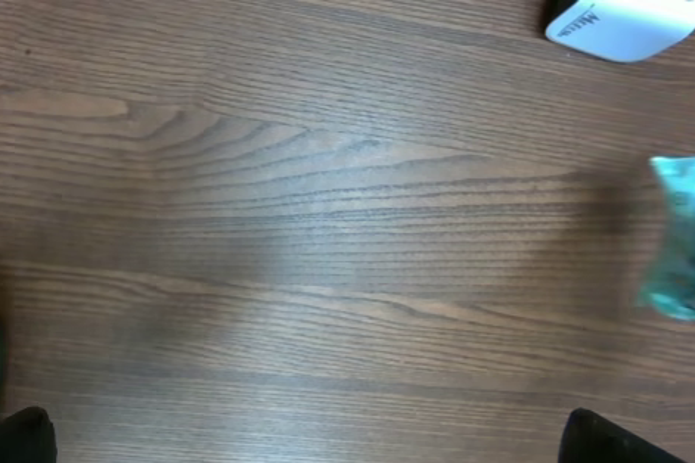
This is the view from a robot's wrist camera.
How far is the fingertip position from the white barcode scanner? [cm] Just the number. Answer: 39.5
